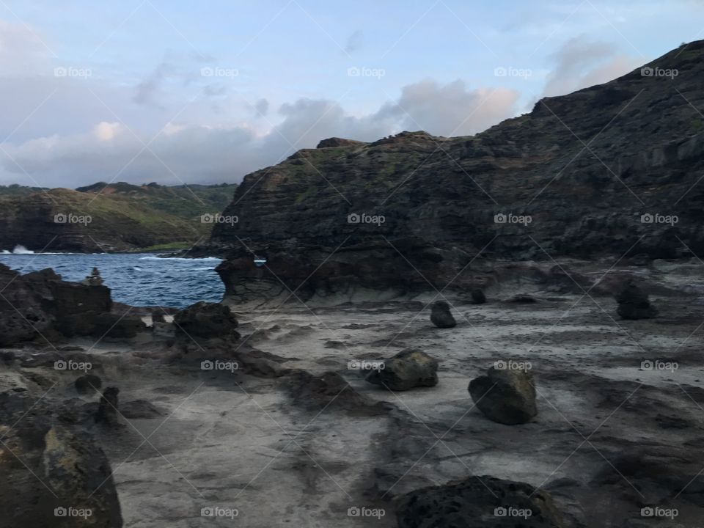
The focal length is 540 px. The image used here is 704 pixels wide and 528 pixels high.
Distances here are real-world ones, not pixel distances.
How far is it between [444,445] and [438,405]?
2.39m

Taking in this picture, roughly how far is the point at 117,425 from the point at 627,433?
34.2 feet

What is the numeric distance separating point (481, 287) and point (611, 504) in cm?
2368

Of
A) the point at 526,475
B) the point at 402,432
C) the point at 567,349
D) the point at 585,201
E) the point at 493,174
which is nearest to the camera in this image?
the point at 526,475

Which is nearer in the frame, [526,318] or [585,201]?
[526,318]

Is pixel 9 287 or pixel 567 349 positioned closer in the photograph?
pixel 567 349

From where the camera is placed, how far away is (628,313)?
21.6 metres

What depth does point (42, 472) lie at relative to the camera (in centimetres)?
658

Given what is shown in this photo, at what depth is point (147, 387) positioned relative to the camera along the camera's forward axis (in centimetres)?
1511

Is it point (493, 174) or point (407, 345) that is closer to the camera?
point (407, 345)

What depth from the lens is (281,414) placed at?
1271 centimetres

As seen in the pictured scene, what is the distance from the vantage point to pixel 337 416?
12.4m

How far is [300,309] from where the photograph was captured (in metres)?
31.4

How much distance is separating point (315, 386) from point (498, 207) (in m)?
42.8

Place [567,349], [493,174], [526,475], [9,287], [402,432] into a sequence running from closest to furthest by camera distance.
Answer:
[526,475] → [402,432] → [567,349] → [9,287] → [493,174]

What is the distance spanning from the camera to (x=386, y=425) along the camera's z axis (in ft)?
38.3

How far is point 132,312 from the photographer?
2655 centimetres

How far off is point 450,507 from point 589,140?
54949 millimetres

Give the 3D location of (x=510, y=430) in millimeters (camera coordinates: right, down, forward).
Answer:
(3265, 3432, 11102)

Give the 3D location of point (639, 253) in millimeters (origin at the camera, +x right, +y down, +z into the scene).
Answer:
(19855, -734, 37062)

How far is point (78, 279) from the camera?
6084 centimetres

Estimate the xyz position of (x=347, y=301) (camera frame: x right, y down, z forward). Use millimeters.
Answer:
(-296, 2348, 33406)

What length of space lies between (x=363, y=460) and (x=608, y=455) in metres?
4.36
